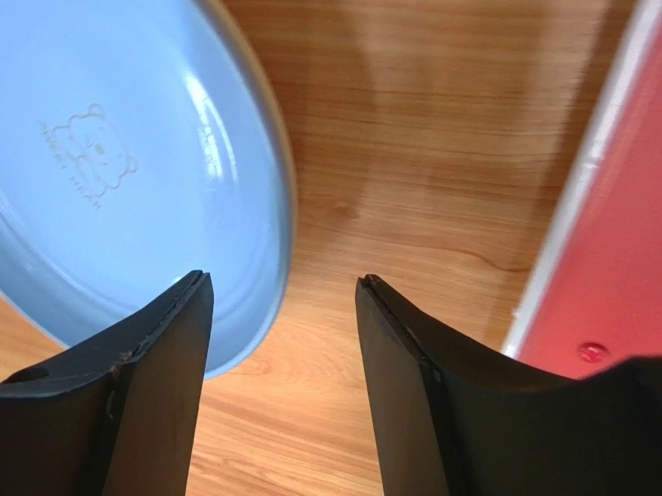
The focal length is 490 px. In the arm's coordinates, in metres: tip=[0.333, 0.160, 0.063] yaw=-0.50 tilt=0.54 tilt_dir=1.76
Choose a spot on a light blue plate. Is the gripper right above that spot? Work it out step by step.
Light blue plate: pixel (66, 78)
Where the gripper would land: (326, 214)
Gap right in the image: about -0.104 m
Gap up in the image: about 0.048 m
Image right, in the arm's axes = (cos(yaw), sin(yaw)) = (cos(-0.50), sin(-0.50)) = (0.878, -0.479)
Image up, in the arm's axes = (-sin(yaw), cos(yaw)) = (0.479, 0.878)
Move = gap right * image right + gap up * image up = -0.104 * (0.878, -0.479) + 0.048 * (0.479, 0.878) = (-0.068, 0.092) m
New position = tip + move = (0.333, 0.160) + (-0.068, 0.092) = (0.265, 0.252) m
Distance to move = sqrt((-0.068)^2 + 0.092^2) = 0.114 m
Lined up (within 0.02 m)? 0.114 >= 0.02, so no
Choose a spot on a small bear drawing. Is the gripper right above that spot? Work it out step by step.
Small bear drawing: pixel (86, 138)
Where the gripper would land: (326, 214)
Gap right in the image: about -0.101 m
Gap up in the image: about 0.024 m
Image right, in the arm's axes = (cos(yaw), sin(yaw)) = (cos(-0.50), sin(-0.50)) = (0.878, -0.479)
Image up, in the arm's axes = (-sin(yaw), cos(yaw)) = (0.479, 0.878)
Move = gap right * image right + gap up * image up = -0.101 * (0.878, -0.479) + 0.024 * (0.479, 0.878) = (-0.077, 0.069) m
New position = tip + move = (0.333, 0.160) + (-0.077, 0.069) = (0.256, 0.229) m
Distance to move = sqrt((-0.077)^2 + 0.069^2) = 0.103 m
Lined up (within 0.02 m)? 0.103 >= 0.02, so no
